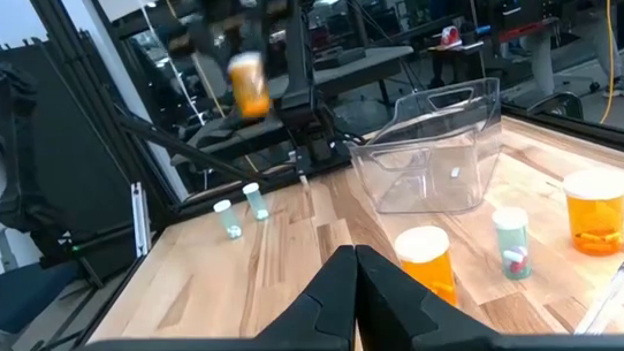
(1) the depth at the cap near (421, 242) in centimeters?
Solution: ~32 cm
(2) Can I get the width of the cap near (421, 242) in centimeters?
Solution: ~4 cm
